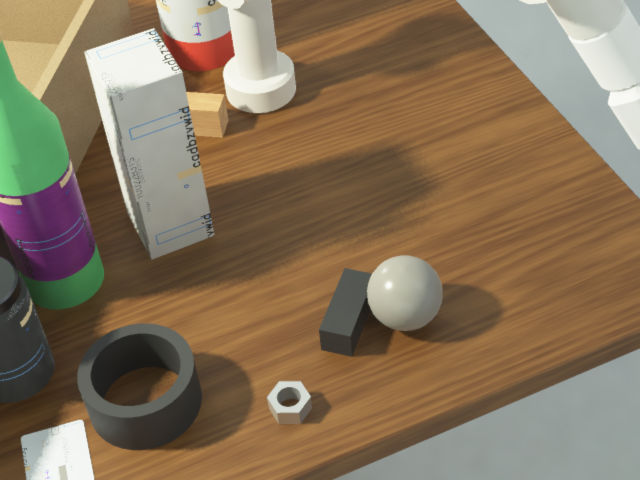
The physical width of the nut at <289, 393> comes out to 35 mm.
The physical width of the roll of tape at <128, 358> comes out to 96 mm.
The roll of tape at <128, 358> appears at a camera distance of 1059 mm.
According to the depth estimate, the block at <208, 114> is 1256 mm from the camera.
